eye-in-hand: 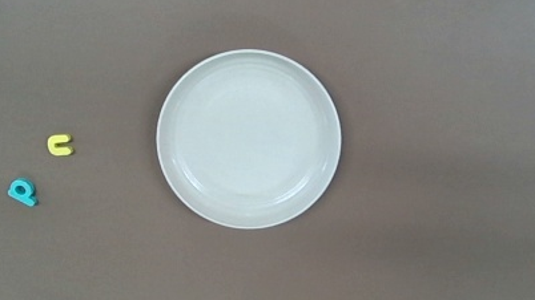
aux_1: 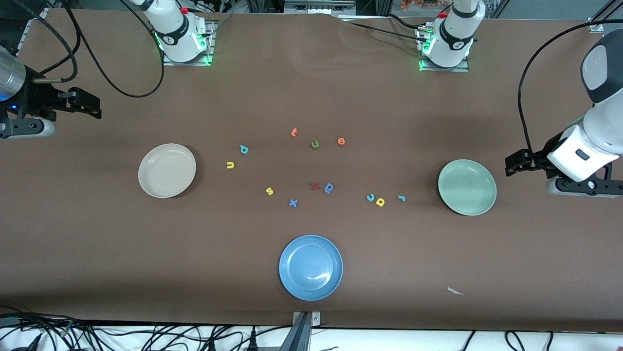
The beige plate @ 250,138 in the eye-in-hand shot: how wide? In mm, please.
199 mm
